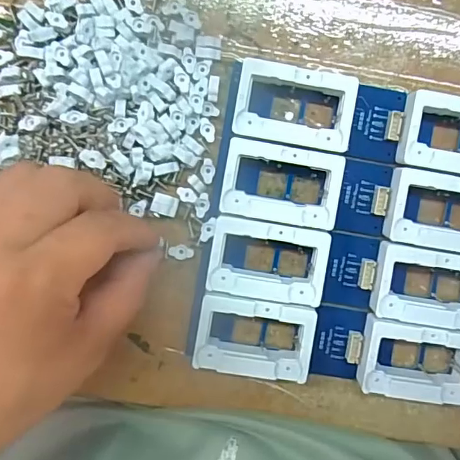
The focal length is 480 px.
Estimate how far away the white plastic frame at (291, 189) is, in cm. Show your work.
Edges: (223, 174), (340, 194)
Actual span ≈ 6.4 cm
Span in the image = √((340 − 223)² + (194 − 174)²) = 119 px
Distance = focal length × actual span / span in the image = 480 × 6.4 / 119 = 25.8 cm
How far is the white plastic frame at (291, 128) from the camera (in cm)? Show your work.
Edges: (236, 96), (353, 117)
Actual span ≈ 6.4 cm
Span in the image = √((353 − 236)² + (117 − 96)²) = 119 px
Distance = focal length × actual span / span in the image = 480 × 6.4 / 119 = 25.8 cm
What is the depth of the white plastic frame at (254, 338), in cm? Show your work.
Edges: (196, 329), (313, 346)
Actual span ≈ 6.4 cm
Span in the image = √((313 − 196)² + (346 − 329)²) = 118 px
Distance = focal length × actual span / span in the image = 480 × 6.4 / 118 = 26.0 cm
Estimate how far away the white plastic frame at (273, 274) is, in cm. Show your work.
Edges: (210, 252), (326, 272)
Actual span ≈ 6.3 cm
Span in the image = √((326 − 210)² + (272 − 252)²) = 118 px
Distance = focal length × actual span / span in the image = 480 × 6.3 / 118 = 25.6 cm
